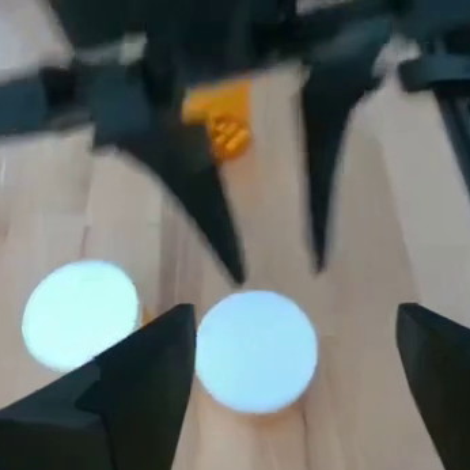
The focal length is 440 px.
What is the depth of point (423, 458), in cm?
19.4
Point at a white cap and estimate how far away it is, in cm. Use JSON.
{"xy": [82, 314], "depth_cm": 16.5}
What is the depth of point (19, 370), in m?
0.222
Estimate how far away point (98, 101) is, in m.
0.145
